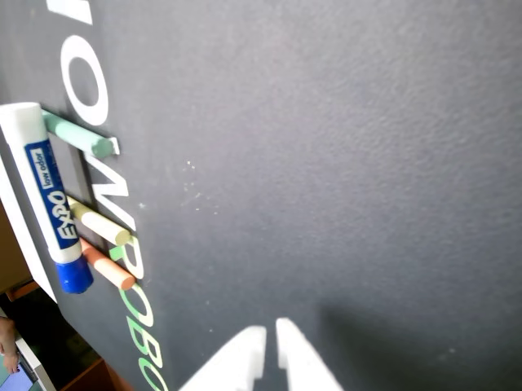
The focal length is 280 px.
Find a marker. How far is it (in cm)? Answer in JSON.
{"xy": [22, 125], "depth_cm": 13.4}
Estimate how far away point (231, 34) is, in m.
0.076
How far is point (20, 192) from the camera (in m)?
0.264
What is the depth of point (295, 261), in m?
0.091
